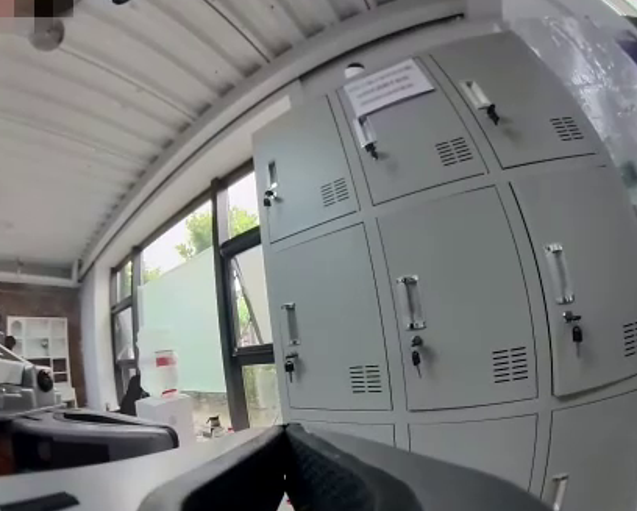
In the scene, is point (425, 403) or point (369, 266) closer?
point (425, 403)

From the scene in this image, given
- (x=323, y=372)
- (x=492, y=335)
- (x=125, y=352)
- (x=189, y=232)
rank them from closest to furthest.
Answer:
(x=492, y=335), (x=323, y=372), (x=189, y=232), (x=125, y=352)

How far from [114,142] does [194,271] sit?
4.445ft

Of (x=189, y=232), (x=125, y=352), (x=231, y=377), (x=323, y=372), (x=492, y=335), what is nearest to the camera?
(x=492, y=335)

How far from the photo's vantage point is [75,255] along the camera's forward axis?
8.976 feet

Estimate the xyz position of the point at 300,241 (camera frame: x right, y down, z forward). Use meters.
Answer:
(-0.046, -0.037, 0.612)

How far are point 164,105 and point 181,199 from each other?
892mm

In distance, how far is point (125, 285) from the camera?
269.1 cm

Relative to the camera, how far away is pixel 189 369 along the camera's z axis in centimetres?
177.0

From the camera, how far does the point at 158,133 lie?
1.670m

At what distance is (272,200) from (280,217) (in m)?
0.066

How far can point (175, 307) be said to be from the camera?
2.015 metres

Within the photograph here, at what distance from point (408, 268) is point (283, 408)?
458mm

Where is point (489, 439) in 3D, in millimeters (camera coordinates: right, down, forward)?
(343, 326, 317)

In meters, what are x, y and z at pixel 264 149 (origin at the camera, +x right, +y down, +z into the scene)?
(-0.169, -0.355, 0.758)

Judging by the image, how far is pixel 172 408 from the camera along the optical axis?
1.083m

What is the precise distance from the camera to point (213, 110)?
1.601 m

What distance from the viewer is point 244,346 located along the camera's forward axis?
159.9 centimetres

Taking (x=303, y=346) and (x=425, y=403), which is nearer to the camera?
(x=425, y=403)

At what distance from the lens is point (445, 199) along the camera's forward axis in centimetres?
48.0

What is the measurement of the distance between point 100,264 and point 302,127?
3.835 metres

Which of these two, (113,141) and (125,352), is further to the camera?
(125,352)

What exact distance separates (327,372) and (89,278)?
427.6 cm
